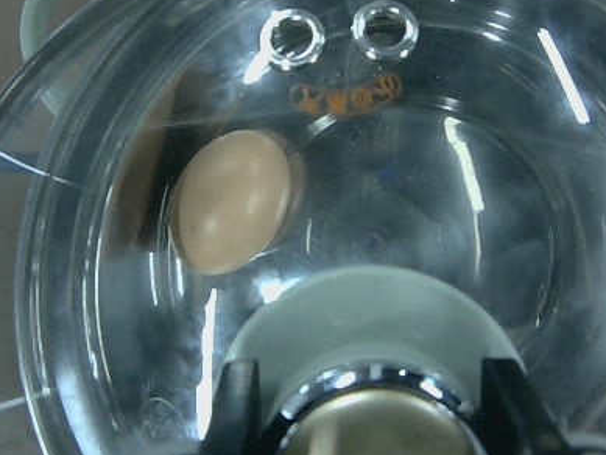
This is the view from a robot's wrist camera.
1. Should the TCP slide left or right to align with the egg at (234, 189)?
left
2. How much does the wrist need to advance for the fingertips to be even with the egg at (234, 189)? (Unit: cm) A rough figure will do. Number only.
10
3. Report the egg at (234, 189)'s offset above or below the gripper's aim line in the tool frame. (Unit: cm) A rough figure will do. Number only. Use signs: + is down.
-3
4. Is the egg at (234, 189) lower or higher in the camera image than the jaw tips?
higher
